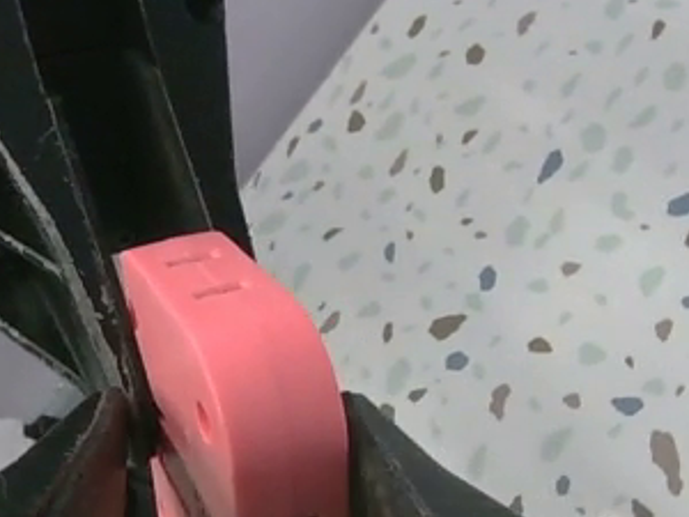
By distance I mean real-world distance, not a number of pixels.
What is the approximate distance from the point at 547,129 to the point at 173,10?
410 mm

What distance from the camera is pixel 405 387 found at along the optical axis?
0.545 metres

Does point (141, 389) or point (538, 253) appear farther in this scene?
point (538, 253)

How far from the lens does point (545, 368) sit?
48.4cm

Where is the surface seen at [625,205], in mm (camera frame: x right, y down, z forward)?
(145, -27, 491)

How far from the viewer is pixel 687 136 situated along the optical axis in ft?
1.580

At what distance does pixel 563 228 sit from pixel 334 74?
0.946 ft

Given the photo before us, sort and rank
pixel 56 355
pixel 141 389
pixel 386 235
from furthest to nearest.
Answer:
pixel 386 235 → pixel 56 355 → pixel 141 389

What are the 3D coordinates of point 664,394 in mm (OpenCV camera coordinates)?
(146, 63, 432)

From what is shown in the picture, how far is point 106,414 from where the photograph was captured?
0.124 meters

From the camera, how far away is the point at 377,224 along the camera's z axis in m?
0.625

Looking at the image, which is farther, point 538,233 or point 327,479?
point 538,233

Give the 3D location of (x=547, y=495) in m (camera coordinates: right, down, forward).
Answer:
(0.099, 0.116, 0.452)

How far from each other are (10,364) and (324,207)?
0.366m

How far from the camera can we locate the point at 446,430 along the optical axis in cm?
51.0

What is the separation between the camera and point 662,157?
19.21 inches

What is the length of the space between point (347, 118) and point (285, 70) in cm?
11.1

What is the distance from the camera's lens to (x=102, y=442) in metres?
0.114

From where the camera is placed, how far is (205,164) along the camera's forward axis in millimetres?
165

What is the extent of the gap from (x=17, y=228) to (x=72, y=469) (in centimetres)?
8.4

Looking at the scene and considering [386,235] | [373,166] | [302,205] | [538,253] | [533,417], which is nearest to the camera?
[533,417]

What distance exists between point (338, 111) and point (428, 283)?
20.1 centimetres
